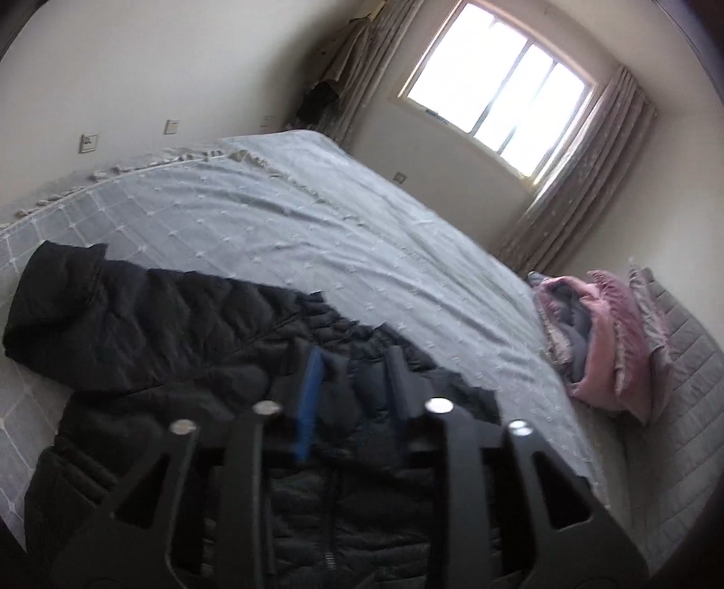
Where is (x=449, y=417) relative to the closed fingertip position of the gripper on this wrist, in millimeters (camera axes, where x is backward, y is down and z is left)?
(57, 3, -29)

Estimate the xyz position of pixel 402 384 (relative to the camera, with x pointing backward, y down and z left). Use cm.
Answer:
(-9.1, 3.2, -1.7)

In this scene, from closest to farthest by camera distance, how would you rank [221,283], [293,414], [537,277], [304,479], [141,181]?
[293,414]
[304,479]
[221,283]
[141,181]
[537,277]

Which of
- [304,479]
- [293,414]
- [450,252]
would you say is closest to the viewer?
[293,414]

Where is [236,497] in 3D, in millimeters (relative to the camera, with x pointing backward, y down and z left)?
(-45, 45, 25)

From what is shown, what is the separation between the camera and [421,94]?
1.794 m

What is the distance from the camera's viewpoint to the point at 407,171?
211.4 centimetres

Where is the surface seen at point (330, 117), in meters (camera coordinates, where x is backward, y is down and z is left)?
(-1.862, -1.356, 0.175)

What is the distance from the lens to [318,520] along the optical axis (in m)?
0.212

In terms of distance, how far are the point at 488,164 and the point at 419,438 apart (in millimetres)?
2373

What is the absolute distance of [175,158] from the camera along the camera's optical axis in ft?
1.825

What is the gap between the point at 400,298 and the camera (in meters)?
0.601

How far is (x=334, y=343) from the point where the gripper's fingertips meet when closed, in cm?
25.3

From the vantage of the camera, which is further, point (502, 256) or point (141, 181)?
point (502, 256)

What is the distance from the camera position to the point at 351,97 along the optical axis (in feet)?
5.730

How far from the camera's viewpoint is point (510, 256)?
201.0cm

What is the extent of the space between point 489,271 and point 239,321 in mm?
1015

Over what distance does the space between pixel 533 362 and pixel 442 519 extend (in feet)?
2.834

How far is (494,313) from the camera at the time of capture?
0.785 m

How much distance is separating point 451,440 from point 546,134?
8.601 ft

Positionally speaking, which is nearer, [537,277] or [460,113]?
[537,277]

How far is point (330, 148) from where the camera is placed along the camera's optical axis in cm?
120.6

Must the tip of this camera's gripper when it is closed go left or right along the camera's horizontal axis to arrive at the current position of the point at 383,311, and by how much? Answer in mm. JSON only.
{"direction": "right", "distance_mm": 62}

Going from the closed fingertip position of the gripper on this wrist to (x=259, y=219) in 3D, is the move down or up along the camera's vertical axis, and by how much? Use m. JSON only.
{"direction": "up", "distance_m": 0.191}

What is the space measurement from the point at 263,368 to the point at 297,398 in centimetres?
23.2

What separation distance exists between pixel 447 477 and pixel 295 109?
2410 mm

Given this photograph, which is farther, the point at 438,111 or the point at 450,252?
the point at 438,111
